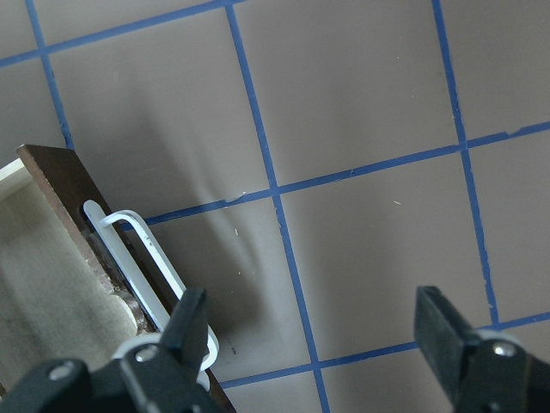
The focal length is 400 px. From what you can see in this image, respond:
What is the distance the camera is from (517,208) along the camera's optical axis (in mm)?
493

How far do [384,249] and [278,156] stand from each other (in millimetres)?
176

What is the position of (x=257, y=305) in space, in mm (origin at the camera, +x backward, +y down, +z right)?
(-515, 128, -31)

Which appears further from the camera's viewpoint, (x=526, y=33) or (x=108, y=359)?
(x=526, y=33)

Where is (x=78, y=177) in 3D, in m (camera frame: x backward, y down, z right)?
(-0.386, -0.026, -0.195)

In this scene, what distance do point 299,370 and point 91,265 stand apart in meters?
0.311

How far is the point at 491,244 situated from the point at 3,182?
0.533 m

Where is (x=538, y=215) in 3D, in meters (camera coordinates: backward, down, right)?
(-0.494, 0.013, 0.316)

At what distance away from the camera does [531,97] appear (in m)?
0.478

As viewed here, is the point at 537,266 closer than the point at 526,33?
No

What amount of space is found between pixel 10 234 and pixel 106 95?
19.3 cm

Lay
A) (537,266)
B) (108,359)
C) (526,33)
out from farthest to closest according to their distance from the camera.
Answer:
(537,266) → (526,33) → (108,359)

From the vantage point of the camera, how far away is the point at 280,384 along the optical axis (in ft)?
1.728

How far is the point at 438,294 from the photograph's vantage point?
0.439 feet

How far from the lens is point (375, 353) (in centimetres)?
51.9

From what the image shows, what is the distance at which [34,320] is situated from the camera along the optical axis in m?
0.418

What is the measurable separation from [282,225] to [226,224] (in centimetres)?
7.0

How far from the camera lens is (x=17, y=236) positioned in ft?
1.353

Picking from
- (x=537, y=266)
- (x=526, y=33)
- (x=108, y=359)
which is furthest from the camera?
(x=537, y=266)

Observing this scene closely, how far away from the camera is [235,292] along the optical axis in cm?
51.4

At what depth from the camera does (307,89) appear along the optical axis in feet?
1.585

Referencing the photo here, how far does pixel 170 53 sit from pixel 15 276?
30.0 cm
